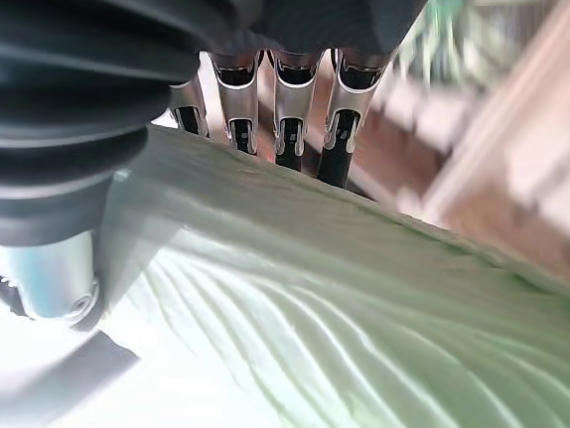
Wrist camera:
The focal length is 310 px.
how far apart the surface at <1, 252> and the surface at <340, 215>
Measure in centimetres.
Around 9.2 cm, point to point.

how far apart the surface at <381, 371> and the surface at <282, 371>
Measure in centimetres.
Around 2.8 cm, point to point.

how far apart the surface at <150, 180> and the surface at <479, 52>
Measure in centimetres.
Around 46.6 cm, point to point.

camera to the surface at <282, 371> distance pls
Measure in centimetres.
9.2 cm or so.

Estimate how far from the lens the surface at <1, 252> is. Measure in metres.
Depth: 0.060 m.

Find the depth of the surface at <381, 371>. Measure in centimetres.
I'd estimate 8.8 cm.

